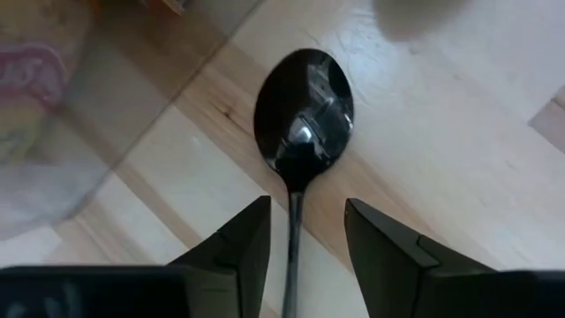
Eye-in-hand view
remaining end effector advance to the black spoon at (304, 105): 1.9 centimetres
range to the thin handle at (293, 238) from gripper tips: 1.8 centimetres
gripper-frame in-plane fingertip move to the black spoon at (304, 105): left 0.2 centimetres / up 3.6 centimetres
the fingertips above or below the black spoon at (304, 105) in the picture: below
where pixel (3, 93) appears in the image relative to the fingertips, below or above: above
